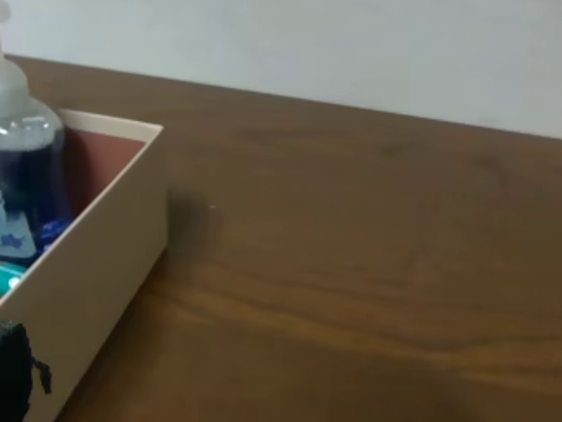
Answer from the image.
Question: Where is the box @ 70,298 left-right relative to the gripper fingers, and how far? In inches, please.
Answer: left: 4

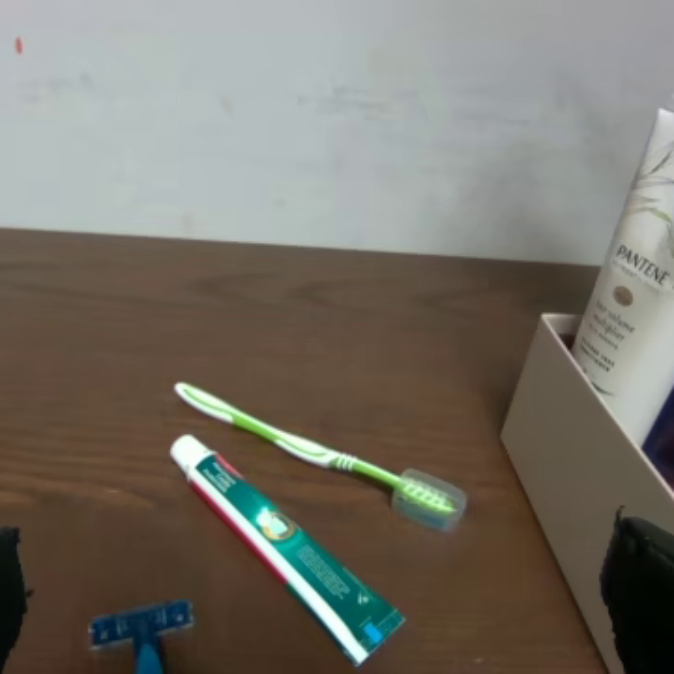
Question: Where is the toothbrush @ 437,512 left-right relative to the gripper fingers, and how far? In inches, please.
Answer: right: 3

